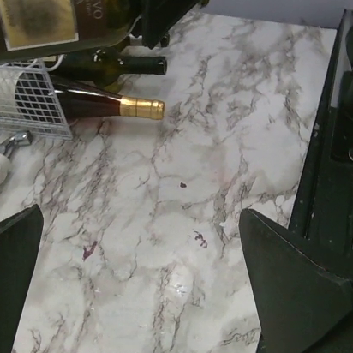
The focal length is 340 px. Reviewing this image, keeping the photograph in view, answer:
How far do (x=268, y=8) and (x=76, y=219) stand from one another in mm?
616

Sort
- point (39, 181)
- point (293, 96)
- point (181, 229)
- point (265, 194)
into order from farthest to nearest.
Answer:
point (293, 96) → point (39, 181) → point (265, 194) → point (181, 229)

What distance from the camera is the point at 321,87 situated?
1.843 feet

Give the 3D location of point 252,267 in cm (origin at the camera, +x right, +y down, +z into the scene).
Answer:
(3.0, 3.6, 13.4)

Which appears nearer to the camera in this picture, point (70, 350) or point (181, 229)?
point (70, 350)

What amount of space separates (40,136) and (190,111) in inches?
9.59

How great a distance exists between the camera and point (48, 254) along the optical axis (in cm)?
39.7

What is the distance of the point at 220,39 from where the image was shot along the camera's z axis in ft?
2.190

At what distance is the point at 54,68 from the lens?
18.00 inches

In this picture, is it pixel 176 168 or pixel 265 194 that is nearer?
pixel 265 194

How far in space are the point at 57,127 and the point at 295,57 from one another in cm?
43.7

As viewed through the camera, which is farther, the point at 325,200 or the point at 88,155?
the point at 88,155

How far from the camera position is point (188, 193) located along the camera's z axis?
0.443m

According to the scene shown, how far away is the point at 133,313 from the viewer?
1.157 feet

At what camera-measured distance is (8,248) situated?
0.112 metres

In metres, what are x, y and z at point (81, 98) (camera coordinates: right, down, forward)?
(-0.141, -0.116, 0.490)

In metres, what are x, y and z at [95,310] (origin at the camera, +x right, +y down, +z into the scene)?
(-0.087, 0.144, 0.355)

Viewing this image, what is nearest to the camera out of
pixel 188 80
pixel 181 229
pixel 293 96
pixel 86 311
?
pixel 86 311

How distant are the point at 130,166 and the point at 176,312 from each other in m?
0.211

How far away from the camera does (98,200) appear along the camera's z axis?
0.442 metres

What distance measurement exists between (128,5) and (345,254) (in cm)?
34.7

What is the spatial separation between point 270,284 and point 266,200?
328mm

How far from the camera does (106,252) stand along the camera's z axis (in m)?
0.396
